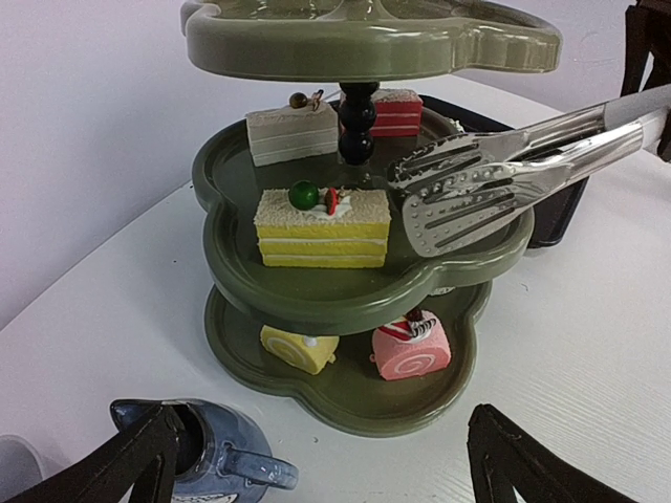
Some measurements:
If the beige slice located at 291,132 were shoved straight toward the pink roll located at 410,349, which way would it slide in the camera's view, right or left?
Answer:
right
Would a rightward sideways sweep of the gripper, in the camera's view, be the direction that could clip the red slice located at 396,112?
Answer:
yes
A tight bounding box around the pink roll located at 410,349 must grow to also include the yellow roll located at 298,349. Which side edge has to be pushed outward, the right or left one?
Answer:
left
